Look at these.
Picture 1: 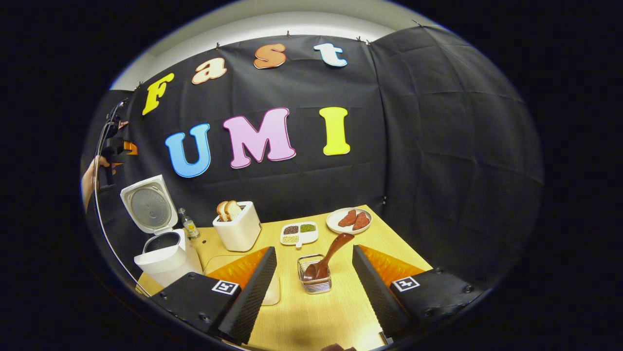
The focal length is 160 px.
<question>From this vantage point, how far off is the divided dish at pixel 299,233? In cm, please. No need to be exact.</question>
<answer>I'd say 61 centimeters.</answer>
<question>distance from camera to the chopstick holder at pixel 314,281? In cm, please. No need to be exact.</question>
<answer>I'd estimate 29 centimeters.</answer>
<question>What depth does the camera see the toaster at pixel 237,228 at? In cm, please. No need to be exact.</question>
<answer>It's about 50 centimeters away.</answer>
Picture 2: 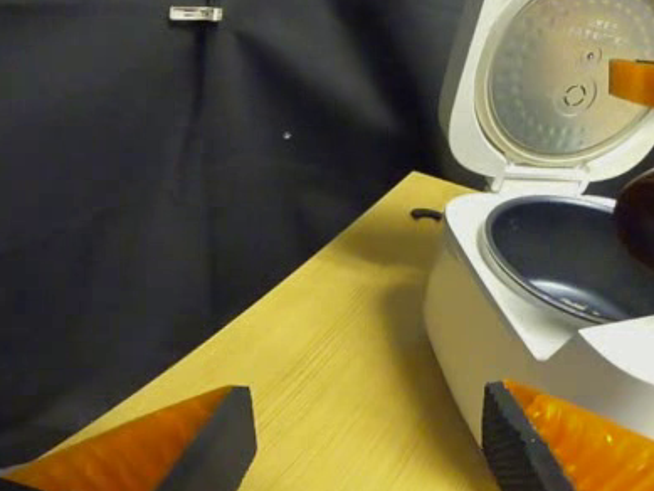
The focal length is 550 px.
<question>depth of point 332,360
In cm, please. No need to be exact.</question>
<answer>Point 332,360 sits about 45 centimeters away.</answer>
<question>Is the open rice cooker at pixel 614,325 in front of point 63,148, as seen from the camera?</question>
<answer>Yes</answer>
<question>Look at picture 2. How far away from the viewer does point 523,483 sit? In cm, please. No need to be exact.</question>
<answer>11 centimeters from the camera.</answer>
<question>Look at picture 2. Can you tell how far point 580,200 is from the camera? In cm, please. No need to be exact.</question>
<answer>It's 46 centimeters away.</answer>
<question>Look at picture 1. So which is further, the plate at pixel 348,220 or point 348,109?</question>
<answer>Probably point 348,109.</answer>
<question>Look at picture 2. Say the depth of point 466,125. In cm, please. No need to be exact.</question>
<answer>Roughly 41 centimeters from the viewpoint.</answer>
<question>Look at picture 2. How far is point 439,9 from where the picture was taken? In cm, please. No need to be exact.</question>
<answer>It's 72 centimeters away.</answer>
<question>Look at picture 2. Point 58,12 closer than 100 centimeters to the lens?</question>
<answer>Yes</answer>
